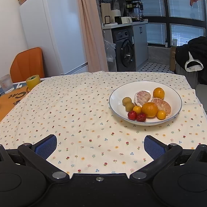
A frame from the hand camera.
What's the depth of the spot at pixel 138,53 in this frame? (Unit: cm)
230
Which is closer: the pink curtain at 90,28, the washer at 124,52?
pink curtain
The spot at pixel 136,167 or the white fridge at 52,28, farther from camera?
white fridge at 52,28
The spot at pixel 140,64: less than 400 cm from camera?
Yes
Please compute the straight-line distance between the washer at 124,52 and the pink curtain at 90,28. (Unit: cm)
79
